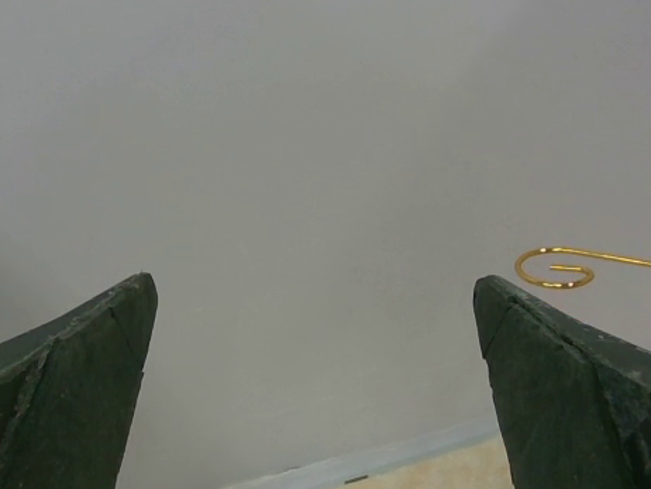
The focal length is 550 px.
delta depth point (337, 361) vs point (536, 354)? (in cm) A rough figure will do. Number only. 47
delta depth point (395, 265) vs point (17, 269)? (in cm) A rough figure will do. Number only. 8
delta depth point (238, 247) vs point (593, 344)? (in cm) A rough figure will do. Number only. 41
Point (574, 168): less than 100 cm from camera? yes
